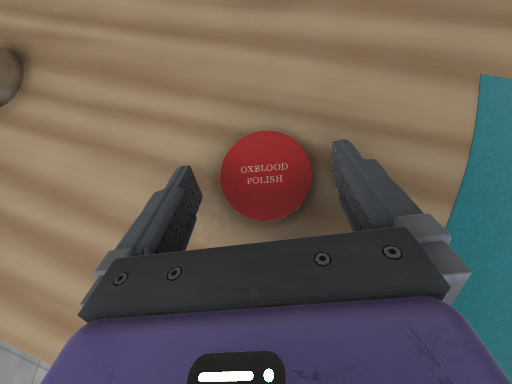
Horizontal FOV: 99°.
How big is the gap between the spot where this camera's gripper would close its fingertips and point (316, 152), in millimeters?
57

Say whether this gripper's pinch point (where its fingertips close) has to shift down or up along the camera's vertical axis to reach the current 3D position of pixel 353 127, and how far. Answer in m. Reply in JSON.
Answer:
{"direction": "up", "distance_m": 0.038}

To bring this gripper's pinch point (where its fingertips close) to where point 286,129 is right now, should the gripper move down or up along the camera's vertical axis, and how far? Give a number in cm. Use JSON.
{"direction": "up", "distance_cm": 3.9}

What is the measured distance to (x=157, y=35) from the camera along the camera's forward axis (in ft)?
0.74

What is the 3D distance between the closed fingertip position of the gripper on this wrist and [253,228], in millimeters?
52

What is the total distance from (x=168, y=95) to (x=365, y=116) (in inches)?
7.09

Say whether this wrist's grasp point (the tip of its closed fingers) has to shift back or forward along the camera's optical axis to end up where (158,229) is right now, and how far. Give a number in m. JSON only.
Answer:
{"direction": "back", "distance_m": 0.052}

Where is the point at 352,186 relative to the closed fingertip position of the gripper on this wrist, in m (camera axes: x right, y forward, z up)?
(0.041, -0.052, -0.012)

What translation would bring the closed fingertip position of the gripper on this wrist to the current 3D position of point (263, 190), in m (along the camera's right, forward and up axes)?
(0.002, 0.020, -0.013)

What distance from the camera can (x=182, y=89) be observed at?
0.689 feet

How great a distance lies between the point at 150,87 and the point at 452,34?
0.27m

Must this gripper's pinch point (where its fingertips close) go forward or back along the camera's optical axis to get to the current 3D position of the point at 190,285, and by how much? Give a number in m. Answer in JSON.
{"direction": "back", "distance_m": 0.092}

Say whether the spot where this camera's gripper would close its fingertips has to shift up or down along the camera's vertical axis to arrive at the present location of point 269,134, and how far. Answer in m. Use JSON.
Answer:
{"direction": "up", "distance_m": 0.032}

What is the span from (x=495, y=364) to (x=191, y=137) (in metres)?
0.21

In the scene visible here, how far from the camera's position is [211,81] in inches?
8.13

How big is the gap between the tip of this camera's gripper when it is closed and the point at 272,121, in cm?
6.1

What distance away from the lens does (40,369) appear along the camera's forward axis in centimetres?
113.6

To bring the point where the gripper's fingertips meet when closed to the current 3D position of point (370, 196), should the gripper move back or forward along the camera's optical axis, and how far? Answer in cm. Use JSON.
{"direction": "back", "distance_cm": 6.2}

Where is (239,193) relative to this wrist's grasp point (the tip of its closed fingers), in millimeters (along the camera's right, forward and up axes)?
(-17, 22, -16)

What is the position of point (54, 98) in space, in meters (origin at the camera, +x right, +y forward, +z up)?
(-0.214, 0.233, 0.099)
